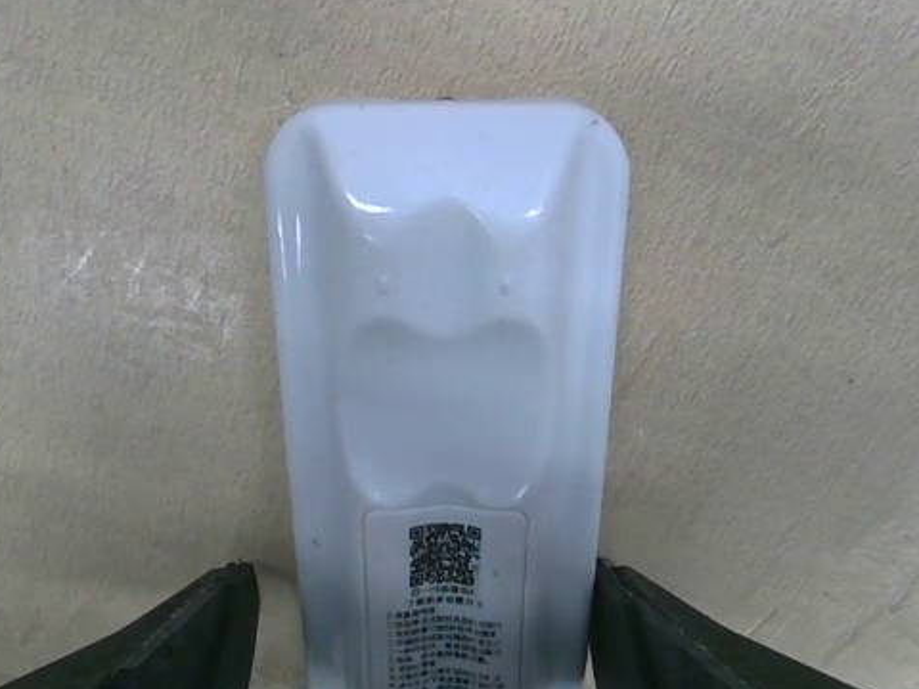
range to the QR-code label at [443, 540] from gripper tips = 1.0 in
